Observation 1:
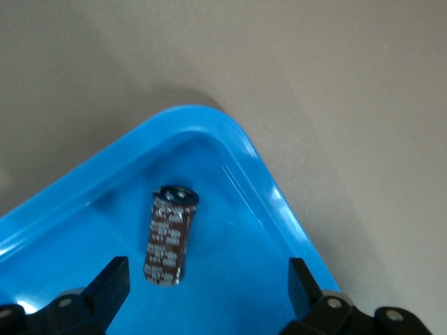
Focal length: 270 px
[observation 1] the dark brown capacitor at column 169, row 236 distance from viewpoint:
0.167 m
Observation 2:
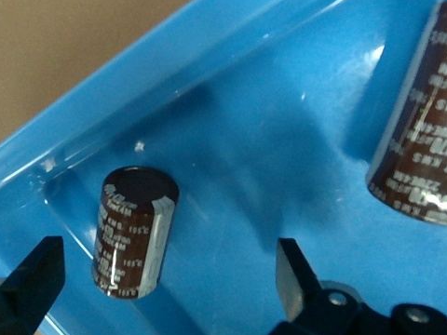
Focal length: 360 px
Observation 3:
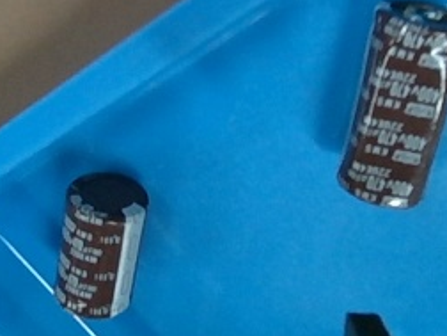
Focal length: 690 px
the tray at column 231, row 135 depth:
0.247 m
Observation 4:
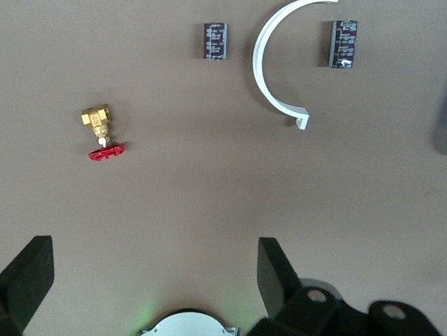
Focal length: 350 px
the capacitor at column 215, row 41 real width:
0.029 m
